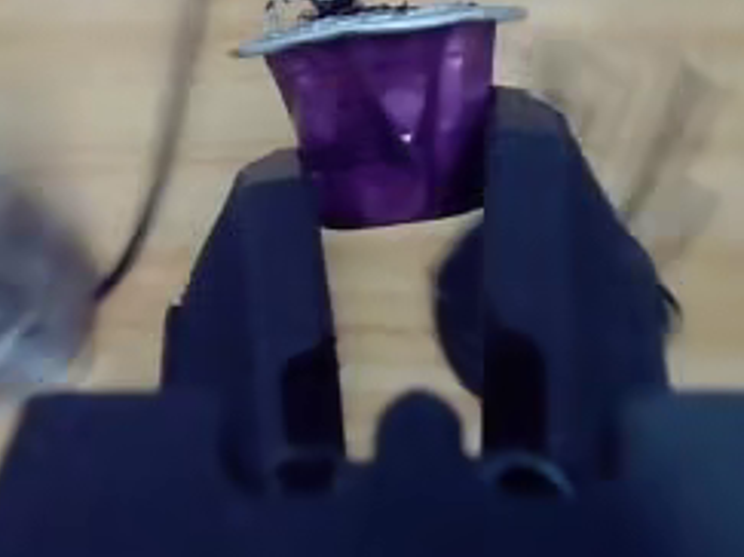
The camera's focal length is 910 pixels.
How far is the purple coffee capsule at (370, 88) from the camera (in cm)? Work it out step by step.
Real size ≈ 2.8 cm
Opposite edges: (349, 227), (383, 6)
Size in pixels = √((383 − 349)² + (227 − 6)²) = 224 px
Distance from the camera = focal length × real size ÷ size in pixels = 910 × 2.8 ÷ 224 = 11.4 cm
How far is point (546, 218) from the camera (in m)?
0.090
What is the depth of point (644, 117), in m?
0.476
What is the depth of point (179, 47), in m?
0.496
